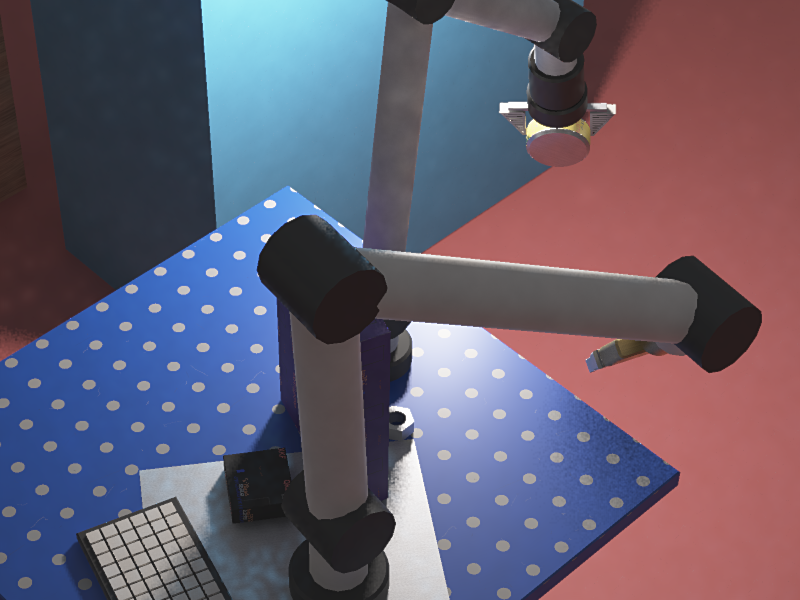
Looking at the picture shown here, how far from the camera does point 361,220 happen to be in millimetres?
3508

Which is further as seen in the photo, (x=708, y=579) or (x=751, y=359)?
(x=751, y=359)

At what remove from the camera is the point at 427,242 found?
3708 millimetres

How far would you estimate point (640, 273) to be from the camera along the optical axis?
145.21 inches

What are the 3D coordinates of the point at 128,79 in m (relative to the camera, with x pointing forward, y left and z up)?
(3.183, 0.435, 0.354)

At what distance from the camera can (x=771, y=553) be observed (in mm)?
3231

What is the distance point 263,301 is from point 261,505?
0.38 metres

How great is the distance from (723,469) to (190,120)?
107.3cm

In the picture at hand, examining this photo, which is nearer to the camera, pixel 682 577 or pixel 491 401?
pixel 491 401

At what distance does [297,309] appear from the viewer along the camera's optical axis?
194.7 centimetres

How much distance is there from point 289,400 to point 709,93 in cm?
181.2

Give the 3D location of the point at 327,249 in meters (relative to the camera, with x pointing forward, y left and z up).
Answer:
(1.947, 0.071, 0.050)

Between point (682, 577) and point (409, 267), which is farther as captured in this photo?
point (682, 577)

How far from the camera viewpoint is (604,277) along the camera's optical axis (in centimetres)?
211.2

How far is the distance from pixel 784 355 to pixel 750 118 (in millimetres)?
659

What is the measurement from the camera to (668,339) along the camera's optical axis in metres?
2.16

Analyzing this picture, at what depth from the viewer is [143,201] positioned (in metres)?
3.36
